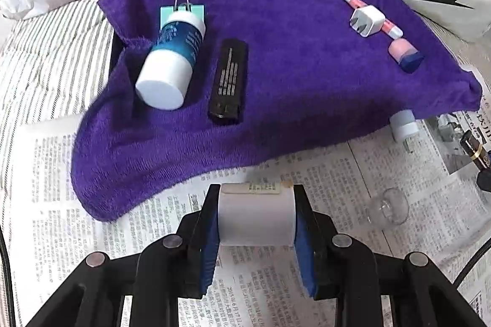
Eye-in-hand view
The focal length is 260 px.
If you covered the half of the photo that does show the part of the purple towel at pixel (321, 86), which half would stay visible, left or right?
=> Left.
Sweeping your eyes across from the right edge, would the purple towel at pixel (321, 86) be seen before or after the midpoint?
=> Before.
